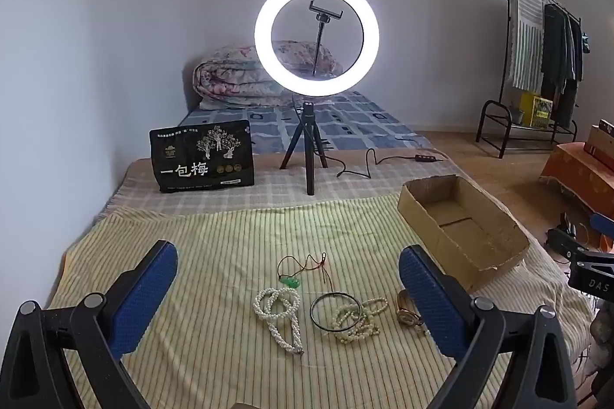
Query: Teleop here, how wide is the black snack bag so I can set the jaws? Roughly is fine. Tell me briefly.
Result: Looks like 148 mm.
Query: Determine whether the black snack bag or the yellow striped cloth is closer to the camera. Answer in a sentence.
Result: The yellow striped cloth is nearer the lens.
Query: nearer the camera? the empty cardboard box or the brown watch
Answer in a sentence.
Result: The brown watch is the nearer one.
